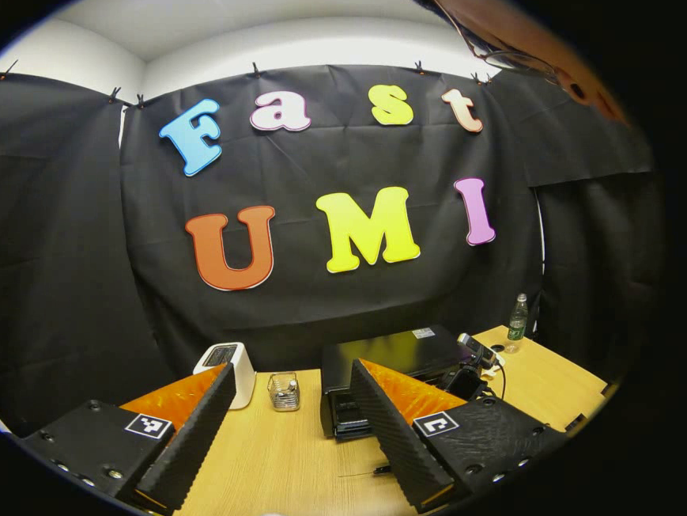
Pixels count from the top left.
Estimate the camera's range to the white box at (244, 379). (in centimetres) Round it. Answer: 53 cm
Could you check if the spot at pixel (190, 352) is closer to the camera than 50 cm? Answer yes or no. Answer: no
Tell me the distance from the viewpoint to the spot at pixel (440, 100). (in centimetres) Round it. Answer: 81 cm
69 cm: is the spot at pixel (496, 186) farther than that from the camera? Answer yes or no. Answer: yes
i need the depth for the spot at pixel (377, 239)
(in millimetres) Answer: 805 mm
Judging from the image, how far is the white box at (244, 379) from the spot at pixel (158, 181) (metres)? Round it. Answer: 0.77 m
